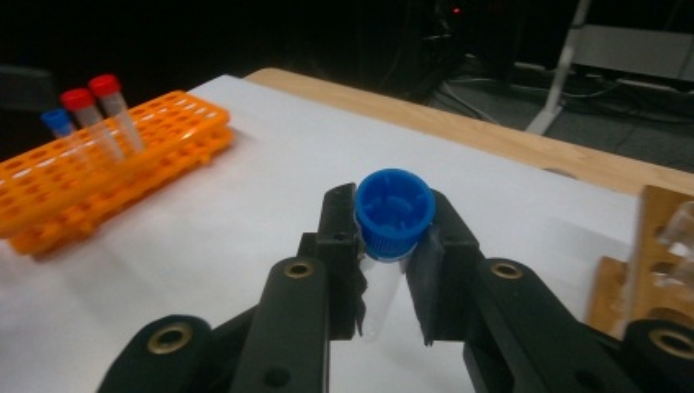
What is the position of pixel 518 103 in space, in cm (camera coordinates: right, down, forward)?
(82.3, -44.5, 168.8)

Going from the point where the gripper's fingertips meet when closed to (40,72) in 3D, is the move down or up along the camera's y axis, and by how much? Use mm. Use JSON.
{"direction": "up", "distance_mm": 87}

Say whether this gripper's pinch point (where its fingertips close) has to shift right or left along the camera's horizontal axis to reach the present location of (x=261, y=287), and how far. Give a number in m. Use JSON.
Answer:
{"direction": "left", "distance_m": 0.078}

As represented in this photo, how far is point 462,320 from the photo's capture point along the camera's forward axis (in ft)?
0.25

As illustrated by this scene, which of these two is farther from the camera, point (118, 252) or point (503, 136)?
point (503, 136)

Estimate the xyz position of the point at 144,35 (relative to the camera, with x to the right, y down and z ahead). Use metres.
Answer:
(-0.571, -0.460, 1.001)

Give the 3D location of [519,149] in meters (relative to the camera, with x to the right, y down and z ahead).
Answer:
(0.212, -0.058, 0.431)

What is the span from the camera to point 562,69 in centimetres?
143.3

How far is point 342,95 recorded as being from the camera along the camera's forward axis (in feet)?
1.89

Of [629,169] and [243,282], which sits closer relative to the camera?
[243,282]

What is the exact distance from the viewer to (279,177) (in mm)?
395

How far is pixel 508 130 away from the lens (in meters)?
0.46

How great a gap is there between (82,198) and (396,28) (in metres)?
1.36

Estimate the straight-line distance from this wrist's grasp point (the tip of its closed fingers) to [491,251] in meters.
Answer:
0.22

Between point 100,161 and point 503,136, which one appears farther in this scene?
point 503,136

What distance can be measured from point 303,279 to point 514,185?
1.114 ft

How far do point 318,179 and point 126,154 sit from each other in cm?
19.9

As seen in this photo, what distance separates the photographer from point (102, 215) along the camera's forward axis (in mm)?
359

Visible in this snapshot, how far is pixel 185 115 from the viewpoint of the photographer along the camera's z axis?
42.5 centimetres

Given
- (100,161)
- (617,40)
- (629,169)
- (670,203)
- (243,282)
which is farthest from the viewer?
(617,40)

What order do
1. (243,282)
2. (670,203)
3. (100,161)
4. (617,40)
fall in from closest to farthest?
(670,203) → (243,282) → (100,161) → (617,40)

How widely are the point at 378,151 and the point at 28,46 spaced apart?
2.812 feet

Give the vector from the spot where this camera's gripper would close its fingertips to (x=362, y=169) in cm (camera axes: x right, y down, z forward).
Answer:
(1.0, -3.9, 28.3)

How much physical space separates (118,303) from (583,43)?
170.1 centimetres

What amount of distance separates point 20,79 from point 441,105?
169.4cm

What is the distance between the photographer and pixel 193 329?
56mm

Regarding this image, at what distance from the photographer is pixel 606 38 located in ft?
4.34
